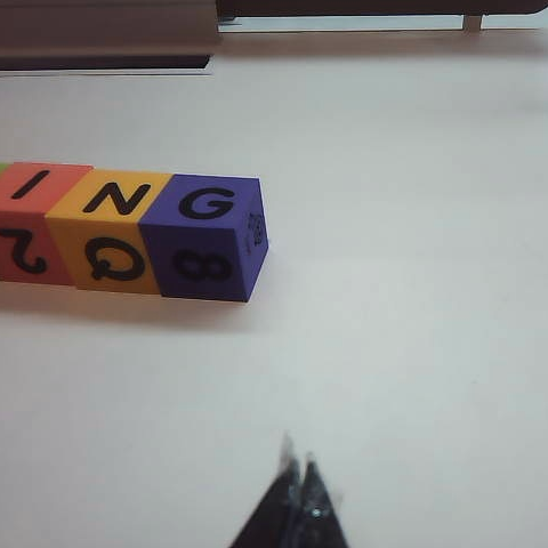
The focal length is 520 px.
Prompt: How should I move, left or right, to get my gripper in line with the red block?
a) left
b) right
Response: a

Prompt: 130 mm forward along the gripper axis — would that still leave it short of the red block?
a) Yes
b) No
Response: a

